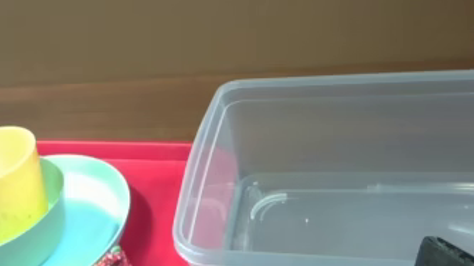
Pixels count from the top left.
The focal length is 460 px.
Prompt: Is the light blue plate located at (x=97, y=191) right of the gripper or left of it?
Response: left

Prompt: How far does the arm still need to advance before the fingertips are even with the red tray located at (x=147, y=161) in millimeters?
Response: 313 millimetres

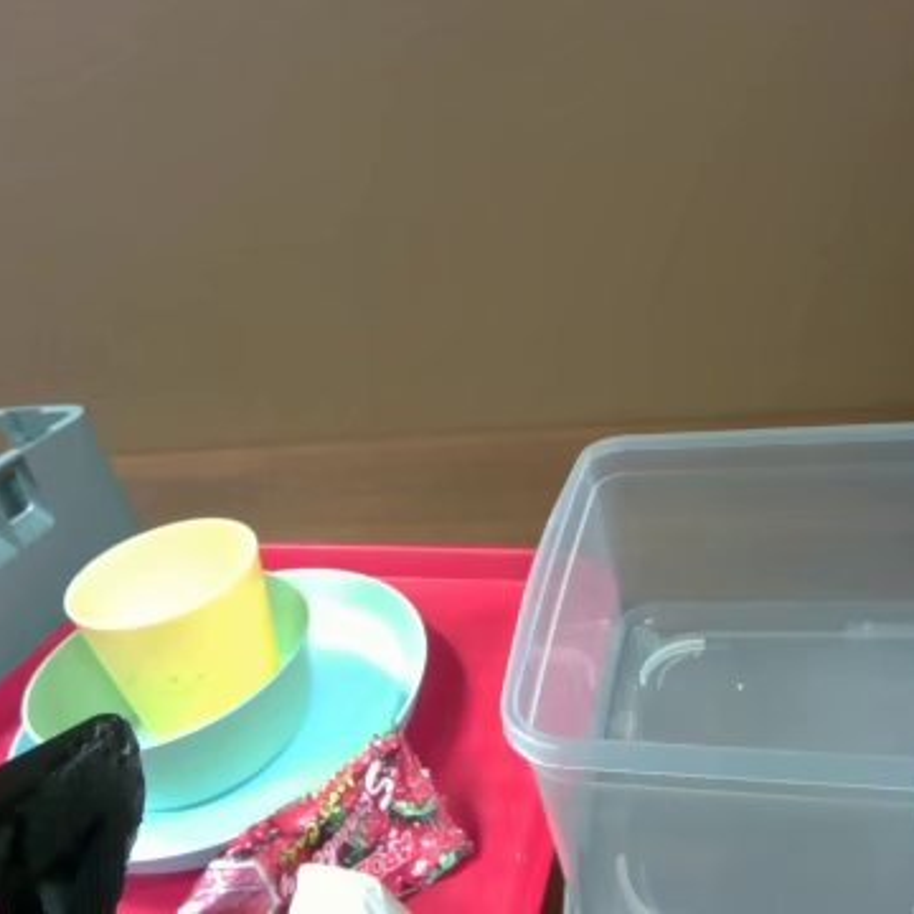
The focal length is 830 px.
Prompt: Is the red printed snack wrapper located at (x=371, y=826) right of the gripper or left of it?
Response: left

Prompt: How far does the arm still need to advance before the fingertips are even with the light blue plate located at (x=366, y=635) in millimeters?
Response: 258 millimetres

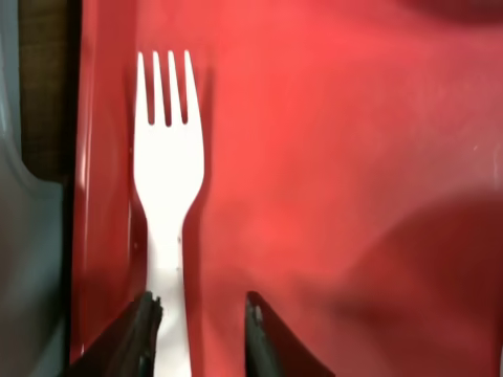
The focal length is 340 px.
Prompt: Is the fork located at (x=167, y=145) right of the gripper or left of it?
Response: left

Prompt: How far does the arm still need to advance before the fingertips are even with the fork located at (x=167, y=145) in millimeters?
Response: 44 millimetres

